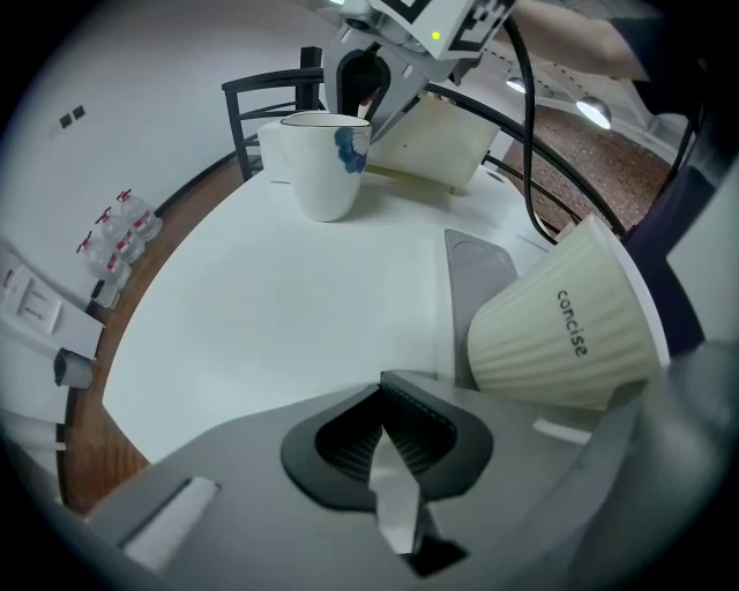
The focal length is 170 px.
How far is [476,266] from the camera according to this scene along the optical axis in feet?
0.501

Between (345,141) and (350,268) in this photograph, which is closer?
(345,141)

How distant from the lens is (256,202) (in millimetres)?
174

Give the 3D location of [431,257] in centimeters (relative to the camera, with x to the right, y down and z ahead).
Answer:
(5.9, -3.4, 16.9)

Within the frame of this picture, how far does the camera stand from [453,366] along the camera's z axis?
0.340 ft

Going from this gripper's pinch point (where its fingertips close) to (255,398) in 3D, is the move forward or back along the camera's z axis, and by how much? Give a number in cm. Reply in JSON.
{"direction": "back", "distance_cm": 2.4}

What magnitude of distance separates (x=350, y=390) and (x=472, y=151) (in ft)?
1.017

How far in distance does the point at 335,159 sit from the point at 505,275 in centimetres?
18.9

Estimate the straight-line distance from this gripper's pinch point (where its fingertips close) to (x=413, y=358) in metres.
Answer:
0.022

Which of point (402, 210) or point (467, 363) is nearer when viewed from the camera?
point (467, 363)

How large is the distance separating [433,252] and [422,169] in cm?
15.1

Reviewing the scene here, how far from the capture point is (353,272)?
0.144 metres

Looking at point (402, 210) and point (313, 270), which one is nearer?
point (313, 270)

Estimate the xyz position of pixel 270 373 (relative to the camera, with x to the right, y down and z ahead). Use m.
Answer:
(-0.065, 0.052, 0.095)

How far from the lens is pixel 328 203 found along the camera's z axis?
0.145 meters

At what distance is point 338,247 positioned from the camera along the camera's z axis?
15.6 cm

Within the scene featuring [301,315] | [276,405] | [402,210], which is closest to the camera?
[276,405]

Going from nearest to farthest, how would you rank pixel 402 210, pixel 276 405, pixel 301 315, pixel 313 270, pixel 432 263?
pixel 276 405
pixel 301 315
pixel 313 270
pixel 432 263
pixel 402 210

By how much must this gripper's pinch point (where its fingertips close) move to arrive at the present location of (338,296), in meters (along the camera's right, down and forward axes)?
(-0.034, -0.050, 0.021)

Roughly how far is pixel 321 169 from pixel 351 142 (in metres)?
0.029

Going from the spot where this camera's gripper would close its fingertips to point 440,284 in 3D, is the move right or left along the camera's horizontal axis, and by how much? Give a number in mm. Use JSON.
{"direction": "right", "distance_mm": 53}

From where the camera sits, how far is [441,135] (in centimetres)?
17.7

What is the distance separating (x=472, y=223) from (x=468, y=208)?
43 mm

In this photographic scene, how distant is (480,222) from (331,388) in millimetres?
284

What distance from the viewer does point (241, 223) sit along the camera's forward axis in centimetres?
15.4

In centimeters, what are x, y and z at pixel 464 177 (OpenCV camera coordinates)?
(14.0, -17.6, 22.1)

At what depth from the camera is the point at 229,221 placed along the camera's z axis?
154mm
